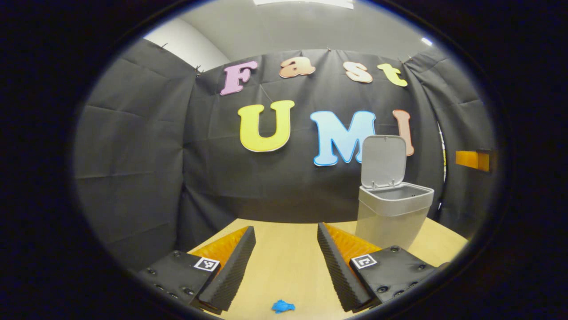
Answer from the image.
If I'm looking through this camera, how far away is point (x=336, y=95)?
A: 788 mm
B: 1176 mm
A: 788 mm
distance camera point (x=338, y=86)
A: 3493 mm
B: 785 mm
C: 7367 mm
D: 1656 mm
B: 785 mm
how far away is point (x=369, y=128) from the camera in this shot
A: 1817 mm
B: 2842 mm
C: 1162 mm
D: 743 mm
D: 743 mm
